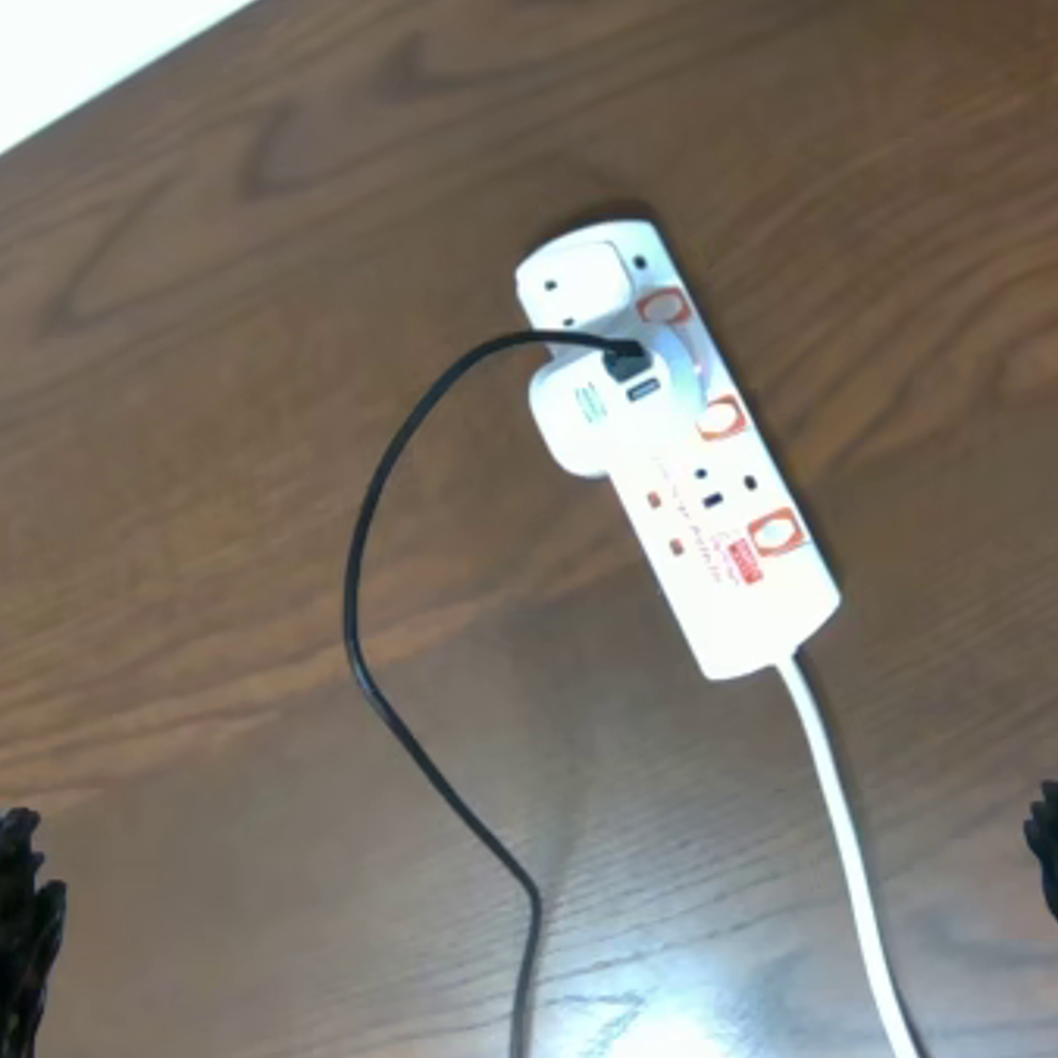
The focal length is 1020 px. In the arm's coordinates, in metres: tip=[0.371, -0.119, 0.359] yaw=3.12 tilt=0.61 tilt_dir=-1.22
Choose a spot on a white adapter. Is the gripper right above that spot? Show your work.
White adapter: pixel (649, 424)
Going straight down, the gripper lands at: (708, 684)
Gap right in the image ≈ -0.019 m
Gap up in the image ≈ 0.106 m
Image right, in the arm's axes = (cos(yaw), sin(yaw)) = (cos(3.12), sin(3.12)) = (-1.000, 0.022)
Image up, in the arm's axes = (-sin(yaw), cos(yaw)) = (-0.022, -1.000)
Move = gap right × image right + gap up × image up = -0.019 × (-1.000, 0.022) + 0.106 × (-0.022, -1.000) = (0.017, -0.106) m
Target = tip + move = (0.371, -0.119) + (0.017, -0.106) = (0.388, -0.225) m
Distance to move = √(0.017² + (-0.106)²) = 0.107 m
Lined up (within 0.02 m)? 0.107 ≥ 0.02, so no
